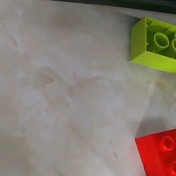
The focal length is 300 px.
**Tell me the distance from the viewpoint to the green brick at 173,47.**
9.5 in

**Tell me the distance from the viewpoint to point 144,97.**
9.5 in

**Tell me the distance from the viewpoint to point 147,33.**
9.7 in

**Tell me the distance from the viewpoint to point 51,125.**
7.9 in

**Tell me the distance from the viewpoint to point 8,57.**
8.0 in

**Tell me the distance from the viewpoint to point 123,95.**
9.2 in

